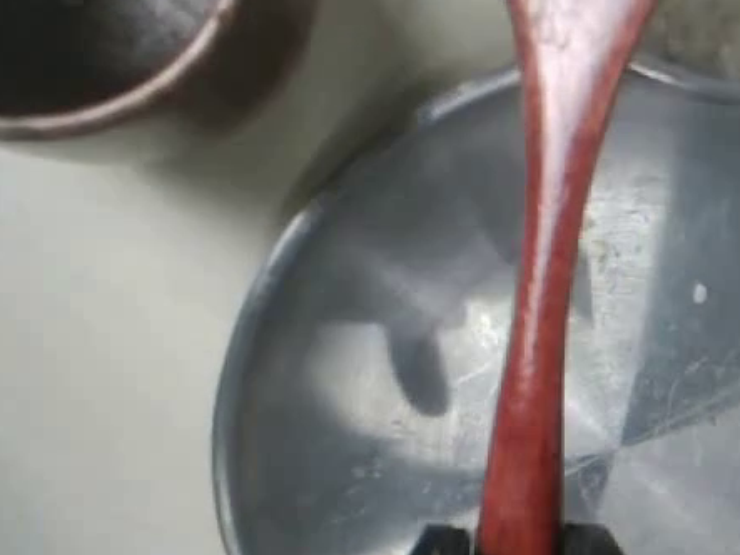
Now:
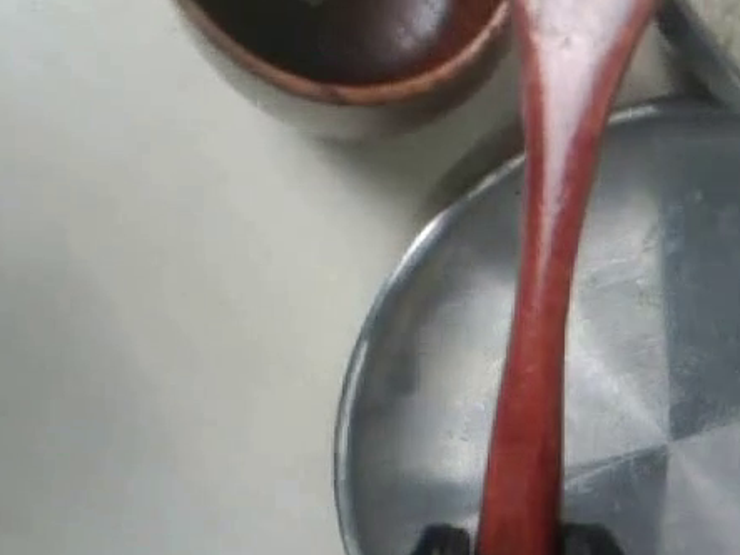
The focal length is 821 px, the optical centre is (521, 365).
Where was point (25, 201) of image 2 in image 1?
out of view
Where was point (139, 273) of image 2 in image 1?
out of view
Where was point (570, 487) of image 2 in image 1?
hidden
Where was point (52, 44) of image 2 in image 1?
out of view
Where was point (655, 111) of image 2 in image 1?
hidden
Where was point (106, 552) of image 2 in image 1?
out of view
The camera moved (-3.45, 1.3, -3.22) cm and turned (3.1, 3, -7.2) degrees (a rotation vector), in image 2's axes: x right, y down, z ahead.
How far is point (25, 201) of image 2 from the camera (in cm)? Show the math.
Same point in image 1: out of view, so can't triangulate
Estimated depth: about 21.0 cm
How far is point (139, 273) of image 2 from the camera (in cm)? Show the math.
Same point in image 1: out of view, so can't triangulate
Estimated depth: about 21.9 cm
